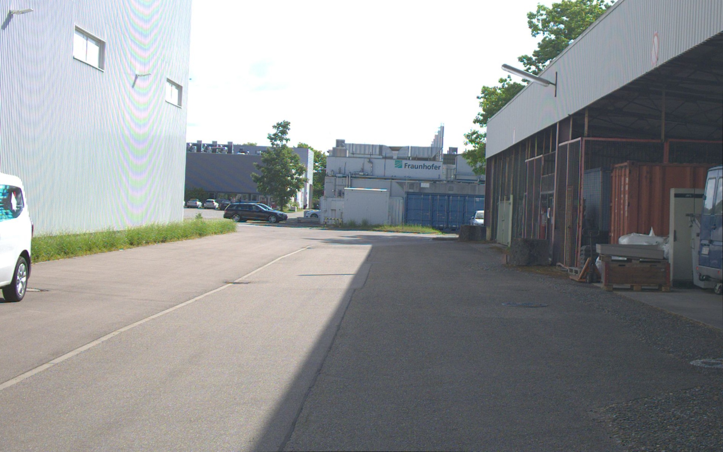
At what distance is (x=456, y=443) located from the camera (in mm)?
8379

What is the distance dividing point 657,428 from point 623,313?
10173 millimetres

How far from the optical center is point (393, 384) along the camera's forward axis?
11.1m

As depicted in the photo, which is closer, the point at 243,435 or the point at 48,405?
the point at 243,435

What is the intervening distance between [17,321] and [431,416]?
7.81 m

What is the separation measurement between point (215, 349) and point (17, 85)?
21189 millimetres

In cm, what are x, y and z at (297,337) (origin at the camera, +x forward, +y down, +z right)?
(1492, 134, -71)

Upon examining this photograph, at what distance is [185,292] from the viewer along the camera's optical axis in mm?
22084

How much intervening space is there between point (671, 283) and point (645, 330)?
25.2 ft

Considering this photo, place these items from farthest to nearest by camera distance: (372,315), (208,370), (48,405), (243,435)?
(372,315)
(208,370)
(48,405)
(243,435)

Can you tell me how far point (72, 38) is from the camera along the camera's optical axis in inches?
1503

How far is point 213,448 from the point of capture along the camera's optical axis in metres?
8.17

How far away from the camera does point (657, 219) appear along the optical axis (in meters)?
28.1

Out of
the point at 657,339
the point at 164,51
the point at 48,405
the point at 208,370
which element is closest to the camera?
the point at 48,405

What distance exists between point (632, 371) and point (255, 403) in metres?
4.16

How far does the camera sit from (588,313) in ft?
63.1

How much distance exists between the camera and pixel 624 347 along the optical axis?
571 inches

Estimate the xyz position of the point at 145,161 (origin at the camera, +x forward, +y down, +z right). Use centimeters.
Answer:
(4945, -228, -819)

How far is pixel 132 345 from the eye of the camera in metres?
14.0

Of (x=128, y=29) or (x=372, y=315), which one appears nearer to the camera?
(x=372, y=315)

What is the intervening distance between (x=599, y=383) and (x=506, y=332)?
456cm

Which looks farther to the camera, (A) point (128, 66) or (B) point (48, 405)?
(A) point (128, 66)

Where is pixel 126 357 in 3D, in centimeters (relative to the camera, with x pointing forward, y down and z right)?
(1284, 135, -231)
